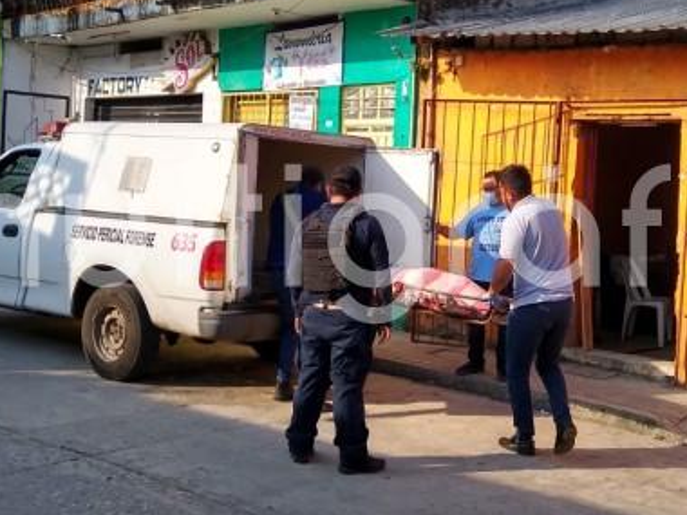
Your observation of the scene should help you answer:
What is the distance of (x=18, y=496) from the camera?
5.11 m

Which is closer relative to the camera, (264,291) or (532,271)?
(532,271)

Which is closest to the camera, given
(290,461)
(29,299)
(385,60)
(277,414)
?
(290,461)

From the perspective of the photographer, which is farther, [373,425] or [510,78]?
[510,78]

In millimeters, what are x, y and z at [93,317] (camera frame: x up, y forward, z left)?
(-445, 7916, 1864)

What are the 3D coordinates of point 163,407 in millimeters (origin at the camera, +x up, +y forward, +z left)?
(-1010, 7089, 1203)

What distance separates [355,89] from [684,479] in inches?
269

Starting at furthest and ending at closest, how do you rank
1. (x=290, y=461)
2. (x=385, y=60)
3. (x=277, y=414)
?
(x=385, y=60) → (x=277, y=414) → (x=290, y=461)

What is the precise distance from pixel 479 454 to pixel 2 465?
8.77 ft

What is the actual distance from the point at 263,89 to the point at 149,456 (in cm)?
789

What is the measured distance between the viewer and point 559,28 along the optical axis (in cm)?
879

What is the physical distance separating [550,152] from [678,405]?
2.62 meters

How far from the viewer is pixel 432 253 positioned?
8842mm

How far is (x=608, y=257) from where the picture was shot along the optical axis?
10.3 m

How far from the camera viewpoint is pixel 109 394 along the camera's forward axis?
740 cm

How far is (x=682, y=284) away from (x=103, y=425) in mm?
4503

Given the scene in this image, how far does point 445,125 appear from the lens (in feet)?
32.8

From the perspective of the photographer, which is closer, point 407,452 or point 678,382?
point 407,452

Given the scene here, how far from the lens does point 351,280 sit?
5630 millimetres

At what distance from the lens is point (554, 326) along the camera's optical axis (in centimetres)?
610

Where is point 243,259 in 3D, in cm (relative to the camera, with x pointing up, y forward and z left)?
(-1, 715, 68)

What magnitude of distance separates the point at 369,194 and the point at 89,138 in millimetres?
2288

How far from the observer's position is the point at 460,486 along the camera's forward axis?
5507mm
